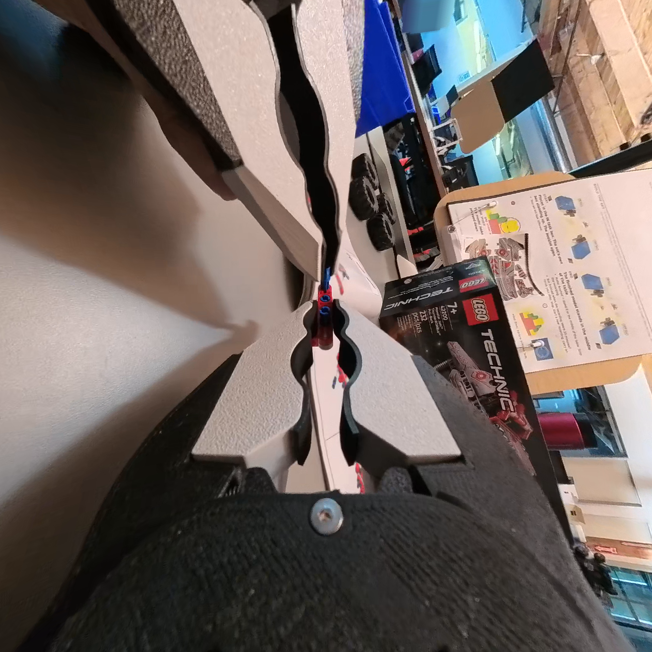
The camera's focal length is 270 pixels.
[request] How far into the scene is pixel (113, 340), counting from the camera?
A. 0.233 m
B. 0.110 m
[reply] B
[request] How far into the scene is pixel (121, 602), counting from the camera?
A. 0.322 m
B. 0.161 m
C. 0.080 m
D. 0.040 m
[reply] D
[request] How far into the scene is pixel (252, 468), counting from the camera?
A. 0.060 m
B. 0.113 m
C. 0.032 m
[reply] A
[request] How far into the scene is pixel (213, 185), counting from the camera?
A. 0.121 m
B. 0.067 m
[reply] A
